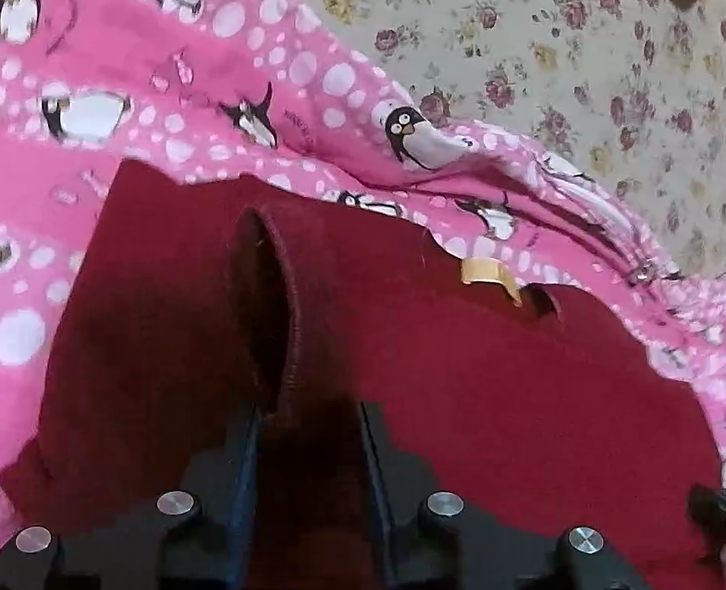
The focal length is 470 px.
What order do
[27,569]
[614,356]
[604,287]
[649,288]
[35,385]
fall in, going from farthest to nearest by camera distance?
[649,288]
[604,287]
[614,356]
[35,385]
[27,569]

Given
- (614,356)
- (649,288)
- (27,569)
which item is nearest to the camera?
(27,569)

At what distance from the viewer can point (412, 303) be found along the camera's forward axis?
183 millimetres

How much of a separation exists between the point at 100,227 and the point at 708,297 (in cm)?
58.4

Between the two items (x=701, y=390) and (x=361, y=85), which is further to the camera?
(x=701, y=390)

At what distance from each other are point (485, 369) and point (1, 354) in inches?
7.14

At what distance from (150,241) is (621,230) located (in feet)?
1.163

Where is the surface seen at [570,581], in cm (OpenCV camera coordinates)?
(3.6, 4.7, 6.2)

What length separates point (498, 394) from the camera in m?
0.181

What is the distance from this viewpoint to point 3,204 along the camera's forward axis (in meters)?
0.162

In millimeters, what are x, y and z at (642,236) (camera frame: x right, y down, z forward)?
(251, -53, 364)

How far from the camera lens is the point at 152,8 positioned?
0.769 ft

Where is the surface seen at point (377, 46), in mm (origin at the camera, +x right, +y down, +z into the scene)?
(15, -175, 300)

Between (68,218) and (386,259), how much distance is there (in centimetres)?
16.0

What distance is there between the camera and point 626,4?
32.9cm

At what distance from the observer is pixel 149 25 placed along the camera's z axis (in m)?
0.239

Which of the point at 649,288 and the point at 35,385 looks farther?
the point at 649,288

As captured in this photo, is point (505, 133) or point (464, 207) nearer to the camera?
point (505, 133)

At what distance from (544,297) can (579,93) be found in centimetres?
19.9

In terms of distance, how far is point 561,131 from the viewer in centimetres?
36.0

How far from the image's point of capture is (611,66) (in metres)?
0.353

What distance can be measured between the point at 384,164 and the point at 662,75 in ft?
1.085

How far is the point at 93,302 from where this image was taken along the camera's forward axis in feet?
0.440
